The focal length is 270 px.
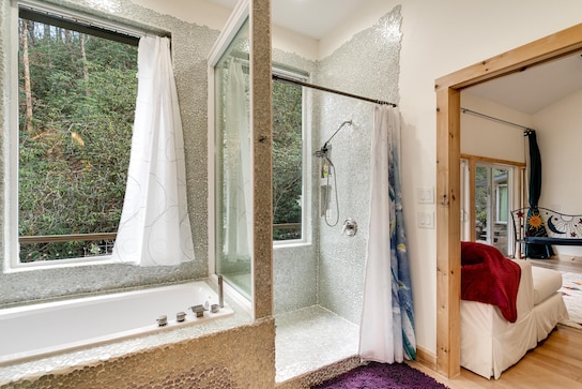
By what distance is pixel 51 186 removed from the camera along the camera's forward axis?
1.91 metres

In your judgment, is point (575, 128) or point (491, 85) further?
point (575, 128)

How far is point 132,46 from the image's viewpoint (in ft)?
7.30

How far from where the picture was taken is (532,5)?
4.93 feet

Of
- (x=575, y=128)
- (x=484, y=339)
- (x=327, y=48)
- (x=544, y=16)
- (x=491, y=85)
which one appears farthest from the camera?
(x=575, y=128)

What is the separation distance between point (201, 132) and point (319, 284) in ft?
6.40

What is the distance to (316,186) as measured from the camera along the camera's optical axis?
9.65 feet

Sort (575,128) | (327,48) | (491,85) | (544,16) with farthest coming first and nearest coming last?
1. (575,128)
2. (491,85)
3. (327,48)
4. (544,16)

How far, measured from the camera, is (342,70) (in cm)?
269

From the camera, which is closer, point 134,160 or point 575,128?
point 134,160

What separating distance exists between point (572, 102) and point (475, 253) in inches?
185

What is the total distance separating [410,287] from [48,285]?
2.60m

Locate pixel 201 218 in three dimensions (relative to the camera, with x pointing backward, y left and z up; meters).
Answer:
(-2.30, 0.78, -0.21)

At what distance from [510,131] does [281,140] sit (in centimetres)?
420

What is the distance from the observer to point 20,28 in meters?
1.89

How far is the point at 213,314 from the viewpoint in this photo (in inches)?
60.5

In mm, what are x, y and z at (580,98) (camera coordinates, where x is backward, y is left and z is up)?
(-4595, -4787, 1579)

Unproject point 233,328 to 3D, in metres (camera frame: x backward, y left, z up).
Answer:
(-1.42, 0.31, -0.74)

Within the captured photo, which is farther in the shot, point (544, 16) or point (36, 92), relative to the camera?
point (36, 92)

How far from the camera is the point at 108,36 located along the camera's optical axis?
2.13m

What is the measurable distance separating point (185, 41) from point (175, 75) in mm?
314

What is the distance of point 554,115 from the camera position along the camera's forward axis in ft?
15.8

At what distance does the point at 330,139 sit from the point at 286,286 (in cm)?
158
